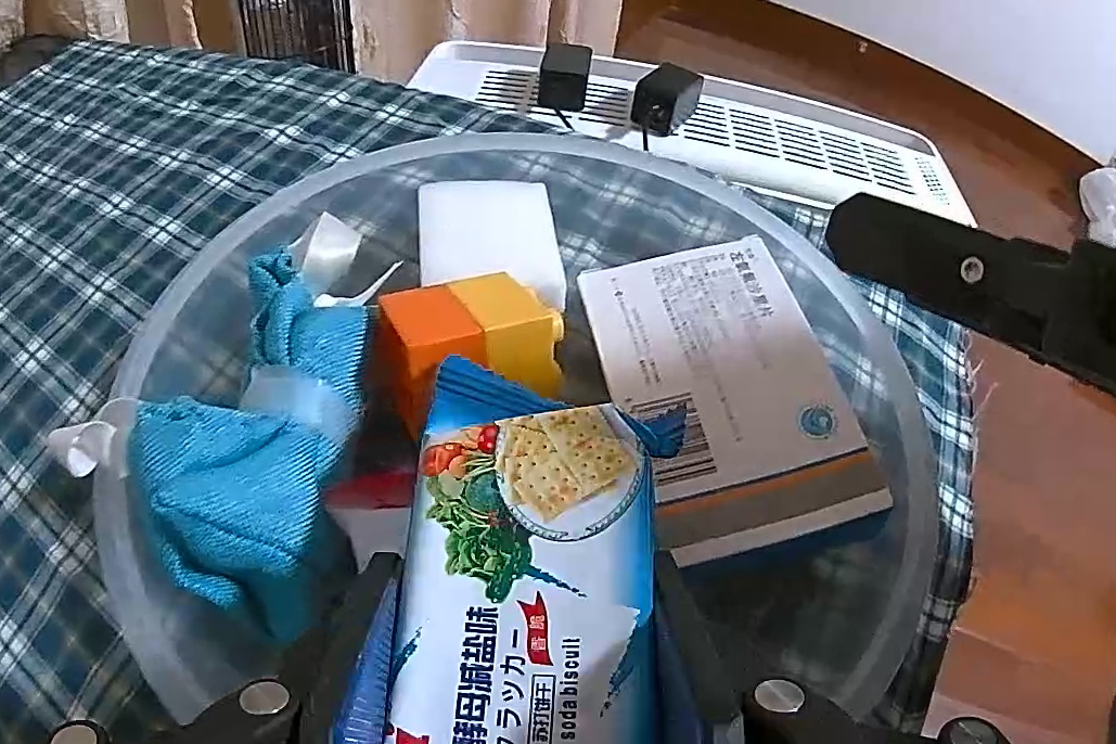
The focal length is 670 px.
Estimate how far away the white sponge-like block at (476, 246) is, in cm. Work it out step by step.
Actual span: about 4.3 cm
Edge pixels: (419, 246), (558, 246)
Span in pixels = 558 - 419 = 139 px
Depth = focal length * actual span / span in pixels = 670 * 4.3 / 139 = 20.7 cm
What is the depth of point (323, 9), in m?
0.550
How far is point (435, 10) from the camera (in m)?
0.802
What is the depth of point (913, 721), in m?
0.149
